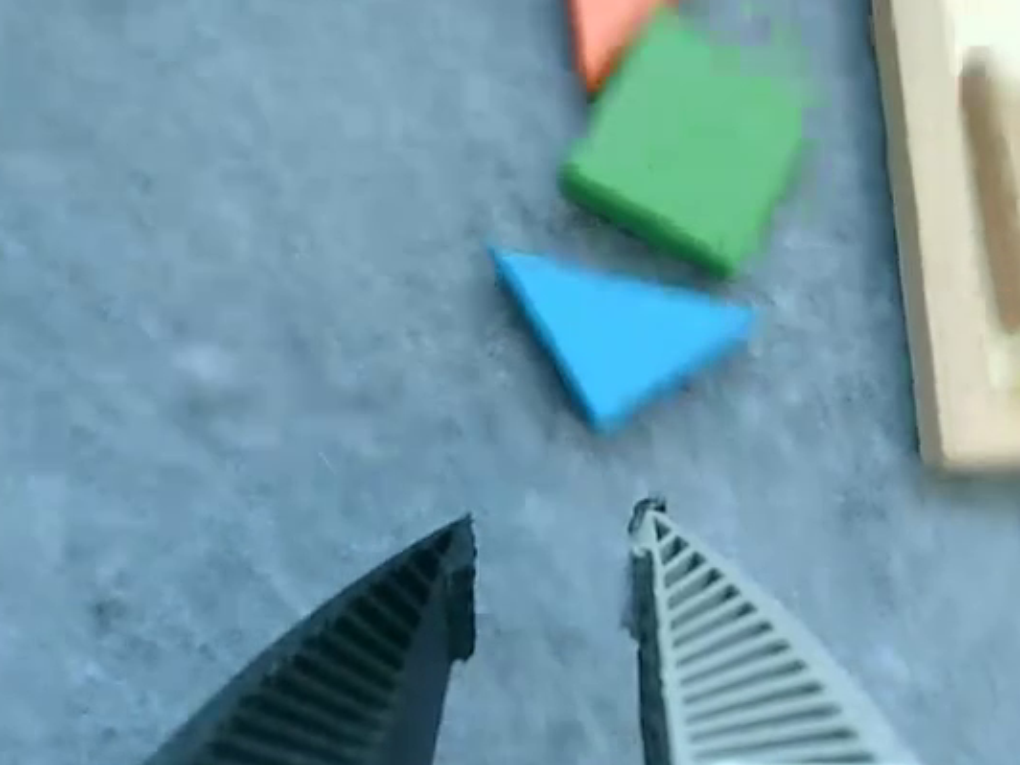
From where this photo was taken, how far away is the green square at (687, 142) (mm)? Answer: About 146 millimetres from the camera.
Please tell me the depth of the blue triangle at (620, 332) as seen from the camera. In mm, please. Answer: Roughly 144 millimetres.
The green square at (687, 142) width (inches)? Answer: Around 1.4 inches, I'd say.
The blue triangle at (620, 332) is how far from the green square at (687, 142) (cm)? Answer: ~3.4 centimetres
